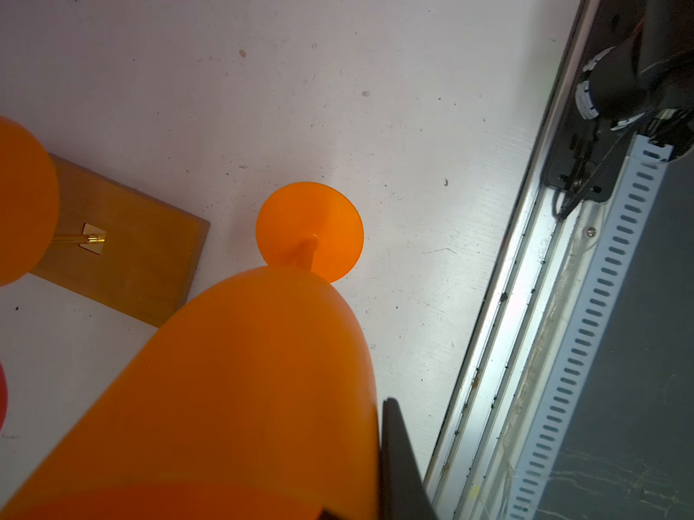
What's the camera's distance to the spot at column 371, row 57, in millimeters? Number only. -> 300
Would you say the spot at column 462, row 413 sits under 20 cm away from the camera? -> No.
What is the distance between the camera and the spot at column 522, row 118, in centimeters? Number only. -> 28.7
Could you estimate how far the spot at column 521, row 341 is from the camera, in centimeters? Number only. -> 30.9
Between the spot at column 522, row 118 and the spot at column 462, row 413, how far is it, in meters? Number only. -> 0.312
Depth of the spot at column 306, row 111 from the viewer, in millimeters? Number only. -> 314
